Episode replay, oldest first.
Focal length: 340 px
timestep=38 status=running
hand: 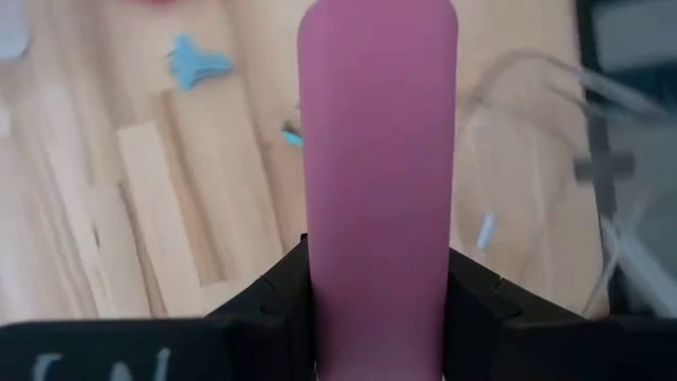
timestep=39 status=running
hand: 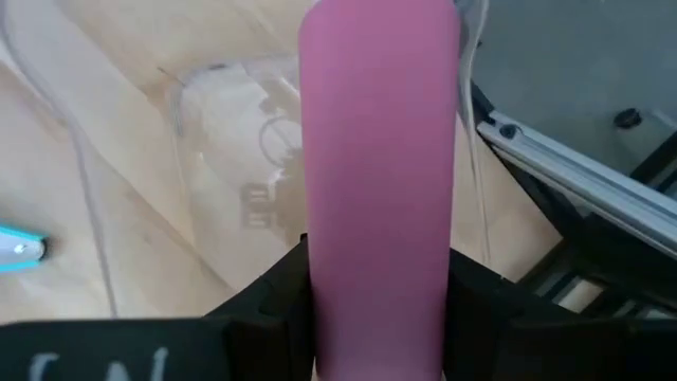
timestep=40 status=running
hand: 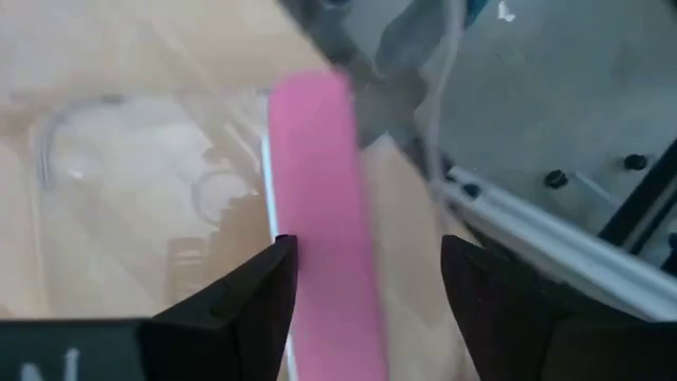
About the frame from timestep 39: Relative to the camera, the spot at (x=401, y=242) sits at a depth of 0.07 m.
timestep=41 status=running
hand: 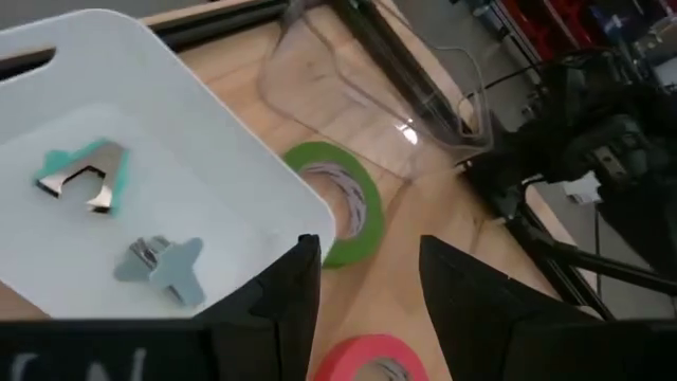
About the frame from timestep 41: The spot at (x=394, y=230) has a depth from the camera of 0.39 m.
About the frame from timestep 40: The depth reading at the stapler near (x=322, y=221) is 0.12 m.
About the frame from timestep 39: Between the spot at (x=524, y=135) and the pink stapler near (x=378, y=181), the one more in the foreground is the pink stapler near (x=378, y=181).
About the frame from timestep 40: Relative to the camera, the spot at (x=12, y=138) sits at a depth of 0.16 m.
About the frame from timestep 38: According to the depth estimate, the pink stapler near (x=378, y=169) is 0.07 m from the camera.
